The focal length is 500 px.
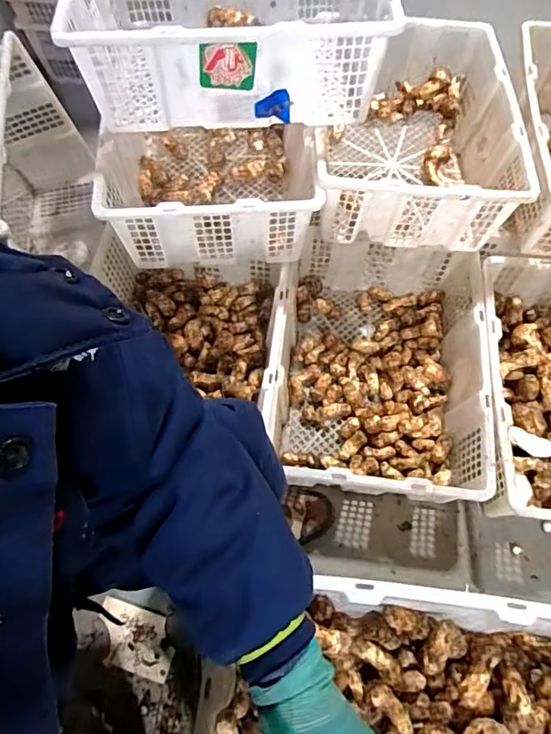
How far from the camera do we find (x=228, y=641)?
1.177 ft

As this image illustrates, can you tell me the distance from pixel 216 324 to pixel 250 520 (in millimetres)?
647

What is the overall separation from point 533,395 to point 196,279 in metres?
0.677

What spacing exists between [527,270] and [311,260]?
0.411 metres

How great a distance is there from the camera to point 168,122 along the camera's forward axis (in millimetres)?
810

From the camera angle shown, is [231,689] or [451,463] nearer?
[231,689]

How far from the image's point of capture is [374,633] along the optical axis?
0.579m

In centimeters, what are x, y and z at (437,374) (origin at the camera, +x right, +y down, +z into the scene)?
(30.4, 1.5, 94.3)

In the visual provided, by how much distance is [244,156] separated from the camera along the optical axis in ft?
3.352

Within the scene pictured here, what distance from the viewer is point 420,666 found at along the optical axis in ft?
1.950

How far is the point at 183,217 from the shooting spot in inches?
30.32

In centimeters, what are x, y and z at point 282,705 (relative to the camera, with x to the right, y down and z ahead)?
(0.5, 23.6, 35.1)

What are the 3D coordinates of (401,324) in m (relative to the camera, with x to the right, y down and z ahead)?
(0.257, -0.086, 1.024)

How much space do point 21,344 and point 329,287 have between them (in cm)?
94.8

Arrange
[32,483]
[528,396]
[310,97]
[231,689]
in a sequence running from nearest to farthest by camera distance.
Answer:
[32,483] → [231,689] → [310,97] → [528,396]

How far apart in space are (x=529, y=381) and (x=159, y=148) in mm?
853

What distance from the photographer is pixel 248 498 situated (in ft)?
1.260

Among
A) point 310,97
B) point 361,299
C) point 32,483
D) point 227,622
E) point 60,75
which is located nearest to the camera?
point 32,483

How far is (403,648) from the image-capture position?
0.611 metres

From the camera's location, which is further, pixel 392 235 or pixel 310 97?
pixel 392 235

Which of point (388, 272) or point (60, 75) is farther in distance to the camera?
point (60, 75)

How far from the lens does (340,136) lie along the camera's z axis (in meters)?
1.033

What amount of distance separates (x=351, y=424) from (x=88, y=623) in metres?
0.543
